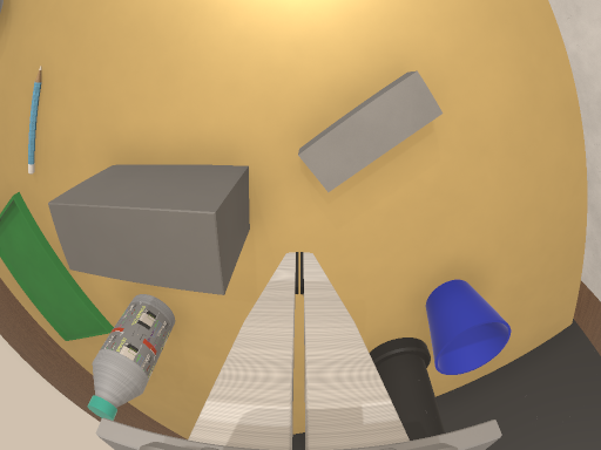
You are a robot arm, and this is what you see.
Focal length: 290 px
The pencil at column 33, row 123 is how far from the block at column 370, row 130?
Answer:
It comes to 35.2 centimeters.
The surface at column 438, row 287 is how far from the surface at column 505, row 62?
Answer:
It comes to 24.2 centimeters.
The tray at column 45, row 277 is how far from the cup at column 458, row 316?
Answer:
It comes to 55.4 centimeters.
